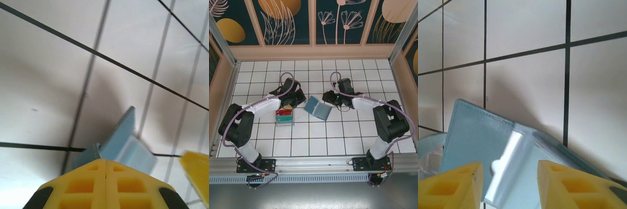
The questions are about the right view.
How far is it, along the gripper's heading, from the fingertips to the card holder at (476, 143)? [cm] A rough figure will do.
The card holder at (476, 143): 6 centimeters.

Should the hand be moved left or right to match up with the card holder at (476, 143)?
Hmm, left.

